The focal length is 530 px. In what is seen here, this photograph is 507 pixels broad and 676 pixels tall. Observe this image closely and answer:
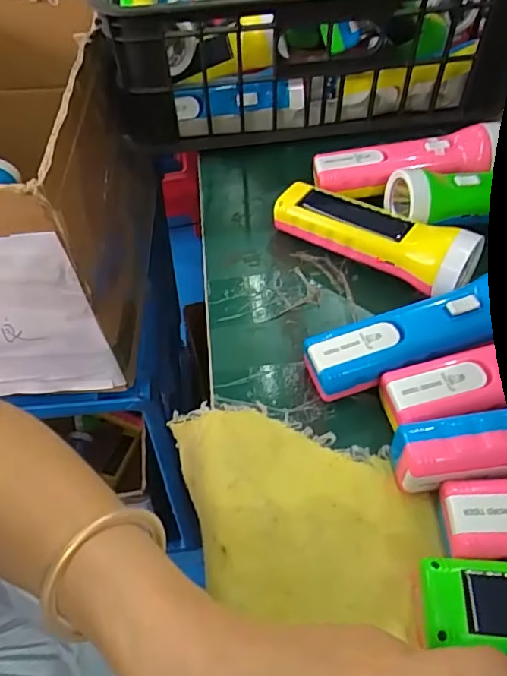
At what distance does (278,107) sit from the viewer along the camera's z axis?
0.50m

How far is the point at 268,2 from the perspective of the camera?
0.42m

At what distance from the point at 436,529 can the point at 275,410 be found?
0.12 meters

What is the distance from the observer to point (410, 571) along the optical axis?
0.933 ft

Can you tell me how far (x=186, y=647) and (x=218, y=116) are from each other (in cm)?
45.4

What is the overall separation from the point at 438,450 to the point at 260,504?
0.11 m

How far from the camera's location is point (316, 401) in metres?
0.35

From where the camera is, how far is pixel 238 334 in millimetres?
394

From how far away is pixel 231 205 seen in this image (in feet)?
1.60

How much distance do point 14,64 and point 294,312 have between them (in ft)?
1.64

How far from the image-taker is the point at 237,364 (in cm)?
37.5

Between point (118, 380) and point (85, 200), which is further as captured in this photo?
point (118, 380)

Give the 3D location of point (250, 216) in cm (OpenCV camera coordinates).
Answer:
(-0.3, -10.7, 46.5)

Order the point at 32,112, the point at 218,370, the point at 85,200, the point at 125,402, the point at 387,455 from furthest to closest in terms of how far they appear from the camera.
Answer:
the point at 32,112 → the point at 125,402 → the point at 85,200 → the point at 218,370 → the point at 387,455

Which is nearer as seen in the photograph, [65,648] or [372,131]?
[65,648]

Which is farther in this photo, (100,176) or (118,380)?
(118,380)

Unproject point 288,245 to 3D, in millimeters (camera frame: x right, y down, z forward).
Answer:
(29, -78, 444)

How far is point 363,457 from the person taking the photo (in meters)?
0.32

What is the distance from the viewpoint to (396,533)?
0.976 feet

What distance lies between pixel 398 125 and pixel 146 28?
258 millimetres

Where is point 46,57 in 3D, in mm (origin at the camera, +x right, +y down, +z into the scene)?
(-245, -332, 622)

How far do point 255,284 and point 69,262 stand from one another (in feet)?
0.49

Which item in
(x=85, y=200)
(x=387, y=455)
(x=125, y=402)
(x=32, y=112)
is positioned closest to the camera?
(x=387, y=455)
